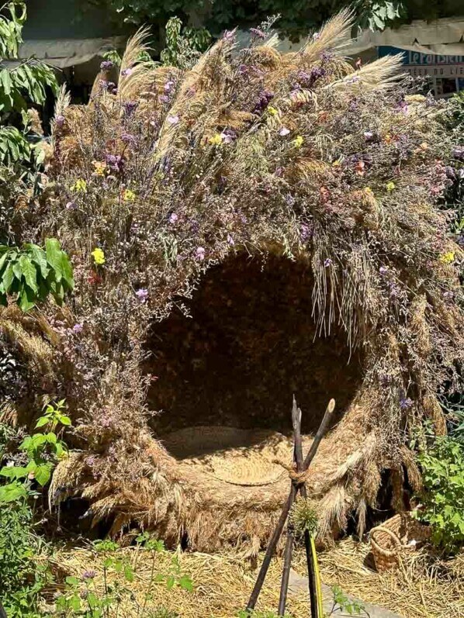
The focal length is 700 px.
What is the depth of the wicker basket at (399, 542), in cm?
323.3
